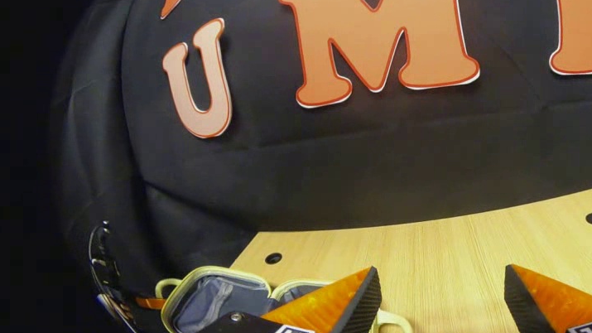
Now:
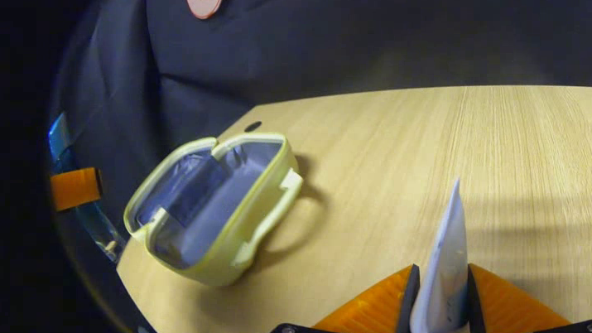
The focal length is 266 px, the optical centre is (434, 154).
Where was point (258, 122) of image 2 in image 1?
[277, 253]
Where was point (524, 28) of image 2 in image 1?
[515, 167]
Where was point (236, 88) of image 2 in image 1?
[240, 216]
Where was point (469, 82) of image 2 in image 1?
[471, 211]
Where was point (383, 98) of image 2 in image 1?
[401, 231]
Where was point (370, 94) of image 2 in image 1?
[385, 227]
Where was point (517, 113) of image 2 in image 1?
[519, 234]
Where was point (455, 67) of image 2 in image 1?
[461, 201]
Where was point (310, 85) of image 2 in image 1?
[325, 220]
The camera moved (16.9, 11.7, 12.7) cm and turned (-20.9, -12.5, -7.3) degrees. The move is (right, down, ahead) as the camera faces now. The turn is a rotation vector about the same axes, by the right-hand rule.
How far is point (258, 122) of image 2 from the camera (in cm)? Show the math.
In image 1: (277, 253)
Lens distortion: too large to triangulate
Depth by eye ~ 63.5 cm
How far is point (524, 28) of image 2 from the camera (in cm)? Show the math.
In image 1: (515, 167)
Lens distortion: too large to triangulate
Depth by eye ~ 42.2 cm
